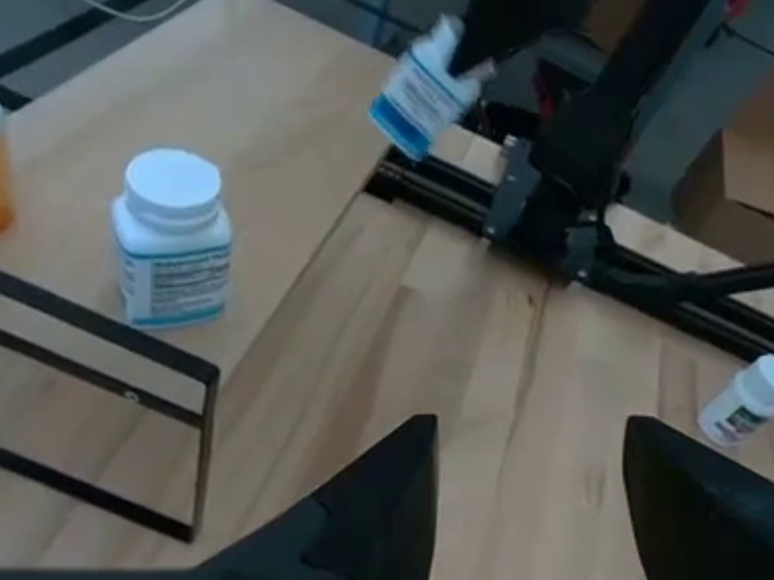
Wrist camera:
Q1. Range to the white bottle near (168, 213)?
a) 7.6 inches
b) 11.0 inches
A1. b

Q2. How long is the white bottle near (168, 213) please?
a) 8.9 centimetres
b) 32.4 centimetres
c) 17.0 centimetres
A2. a

